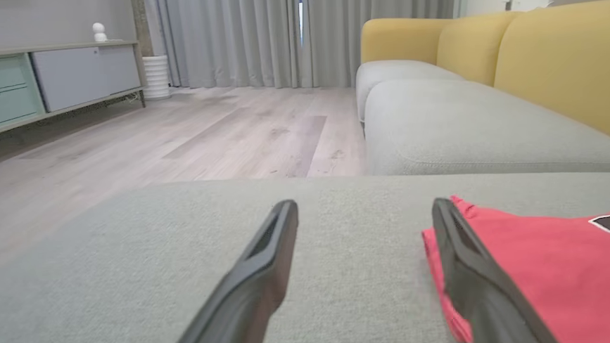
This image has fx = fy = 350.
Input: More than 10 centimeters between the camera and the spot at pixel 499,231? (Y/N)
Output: Y
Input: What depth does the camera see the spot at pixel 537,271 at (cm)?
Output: 21.0 centimeters
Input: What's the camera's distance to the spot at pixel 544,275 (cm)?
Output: 20.6 centimeters
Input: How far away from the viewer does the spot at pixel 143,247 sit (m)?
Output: 0.352 meters
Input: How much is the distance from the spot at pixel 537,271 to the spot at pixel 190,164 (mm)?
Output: 1609 millimeters
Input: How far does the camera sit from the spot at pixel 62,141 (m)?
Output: 2.114 meters
